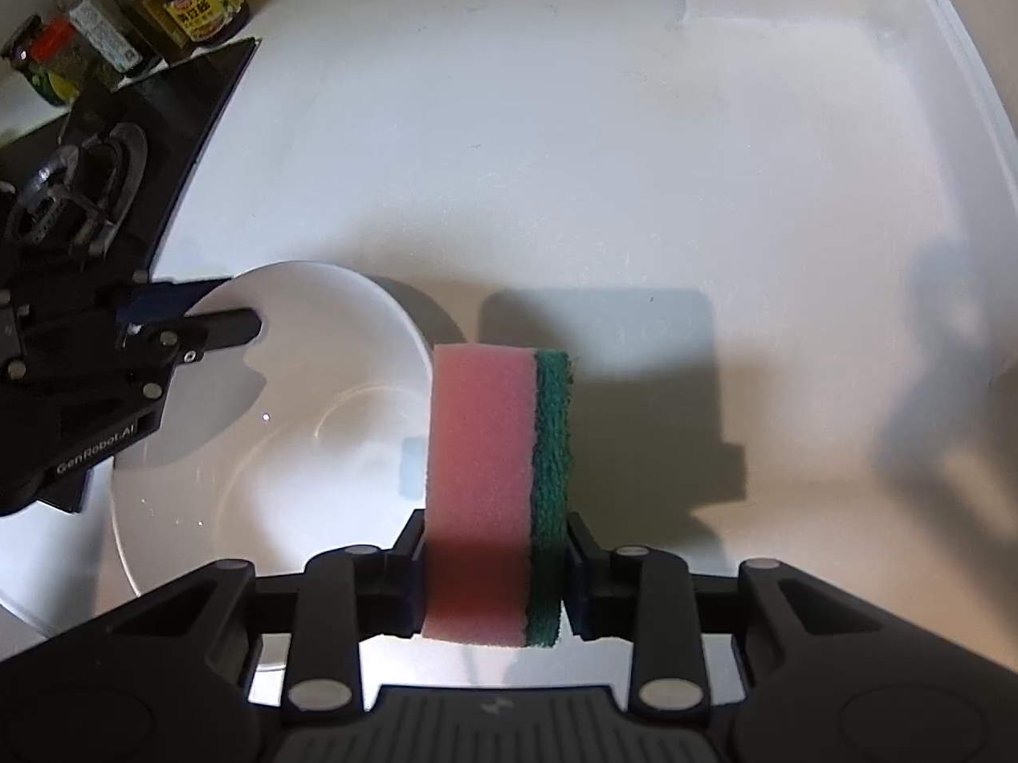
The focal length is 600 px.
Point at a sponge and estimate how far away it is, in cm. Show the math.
Pixel: (501, 402)
Opposite edges: (489, 643), (504, 347)
Apparent span = √((504 - 489)² + (643 - 347)²) = 296 px
Physical span ≈ 6.7 cm
Distance = focal length × physical span / apparent span = 600 × 6.7 / 296 = 13.6 cm
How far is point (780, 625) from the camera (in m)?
0.067
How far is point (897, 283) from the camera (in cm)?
23.7
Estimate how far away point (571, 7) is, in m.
0.350
